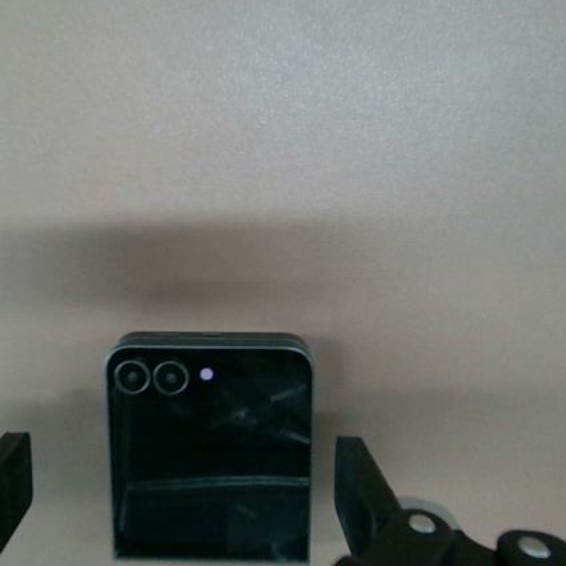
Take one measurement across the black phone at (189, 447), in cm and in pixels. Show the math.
Real span ≈ 6.9 cm
Edges: (111, 447), (310, 447)
Apparent span = 310 − 111 = 199 px
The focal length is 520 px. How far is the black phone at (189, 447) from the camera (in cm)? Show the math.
Depth = focal length × real span ÷ apparent span = 520 × 6.9 ÷ 199 = 18.0 cm
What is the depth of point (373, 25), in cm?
16.7
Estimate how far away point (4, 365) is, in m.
0.193
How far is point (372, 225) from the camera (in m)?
0.177
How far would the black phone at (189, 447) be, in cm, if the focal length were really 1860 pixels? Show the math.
Depth = focal length × real span ÷ apparent span = 1860 × 6.9 ÷ 199 = 64.5 cm
